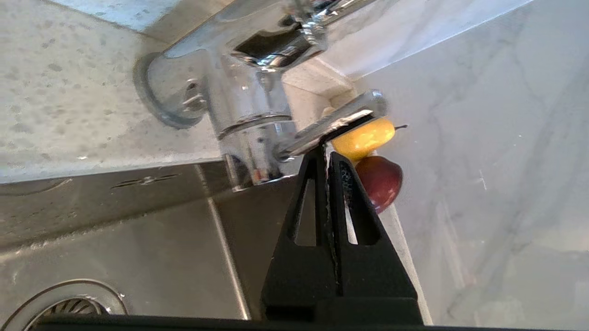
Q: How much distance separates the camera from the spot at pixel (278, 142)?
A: ~17.5 centimeters
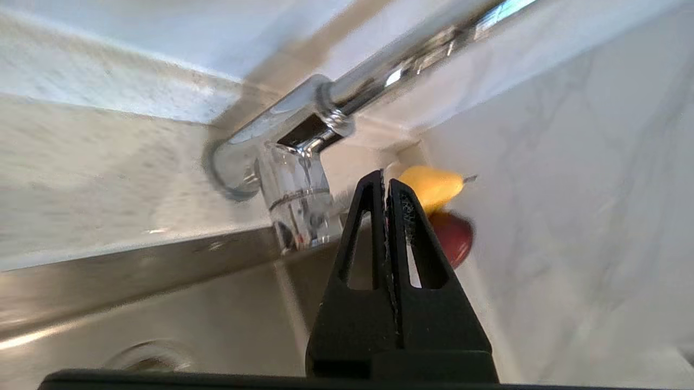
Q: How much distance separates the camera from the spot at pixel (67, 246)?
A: ~19.2 centimeters
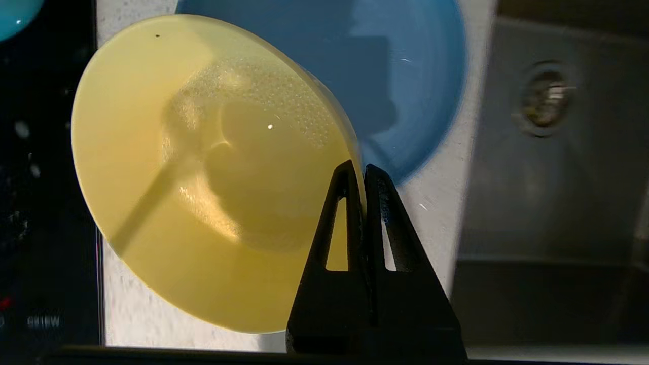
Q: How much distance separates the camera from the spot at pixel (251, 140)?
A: ~16.6 centimeters
